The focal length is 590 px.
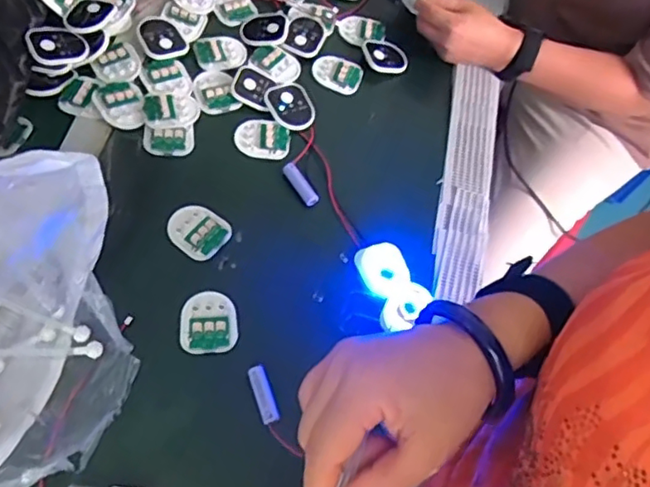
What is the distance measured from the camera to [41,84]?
0.643m

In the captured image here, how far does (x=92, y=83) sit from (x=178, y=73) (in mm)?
91

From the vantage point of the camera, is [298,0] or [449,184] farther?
[298,0]

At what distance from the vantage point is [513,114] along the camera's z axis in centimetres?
90.4

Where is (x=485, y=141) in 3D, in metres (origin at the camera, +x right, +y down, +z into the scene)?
(0.192, -0.123, 0.701)

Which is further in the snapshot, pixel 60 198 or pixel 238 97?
pixel 238 97

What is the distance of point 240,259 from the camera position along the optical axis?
585mm

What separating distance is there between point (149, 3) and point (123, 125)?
0.183m

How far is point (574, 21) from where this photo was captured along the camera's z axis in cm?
78.8

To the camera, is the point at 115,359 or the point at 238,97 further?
the point at 238,97

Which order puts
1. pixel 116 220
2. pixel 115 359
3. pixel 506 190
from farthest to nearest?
pixel 506 190 → pixel 116 220 → pixel 115 359

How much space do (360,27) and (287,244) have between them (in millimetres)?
326

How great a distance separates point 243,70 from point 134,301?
295 millimetres

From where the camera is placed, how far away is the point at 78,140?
620 mm

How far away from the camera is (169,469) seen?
1.619ft

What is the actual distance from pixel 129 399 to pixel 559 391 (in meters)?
0.372

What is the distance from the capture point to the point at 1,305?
504mm

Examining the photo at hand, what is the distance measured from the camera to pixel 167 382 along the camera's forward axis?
52.0cm

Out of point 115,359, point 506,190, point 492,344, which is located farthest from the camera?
point 506,190

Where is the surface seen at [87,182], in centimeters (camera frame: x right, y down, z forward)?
(-20.4, -5.3, 51.9)

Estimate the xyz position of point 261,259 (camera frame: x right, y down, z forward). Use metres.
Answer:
(-0.062, 0.016, 0.588)

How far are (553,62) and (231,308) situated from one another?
19.47 inches

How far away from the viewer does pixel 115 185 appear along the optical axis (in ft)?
1.968
